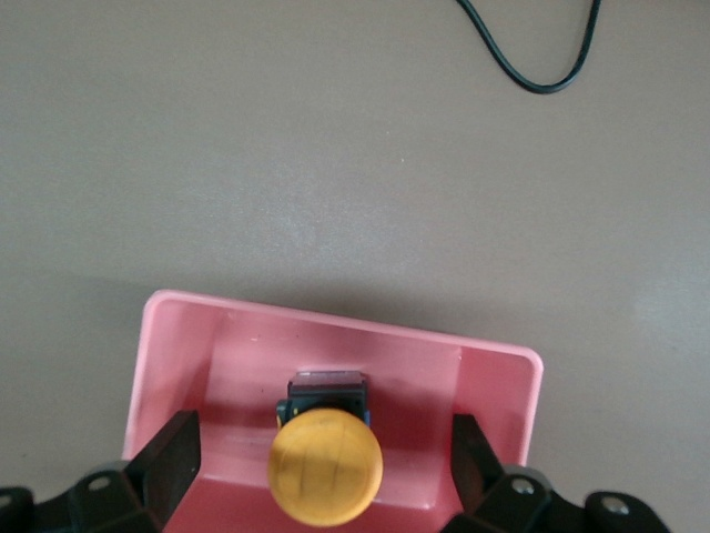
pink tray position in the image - (488, 372)
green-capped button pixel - Can't see any green-capped button.
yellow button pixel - (325, 463)
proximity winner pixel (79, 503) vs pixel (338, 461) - Pixel (79, 503).
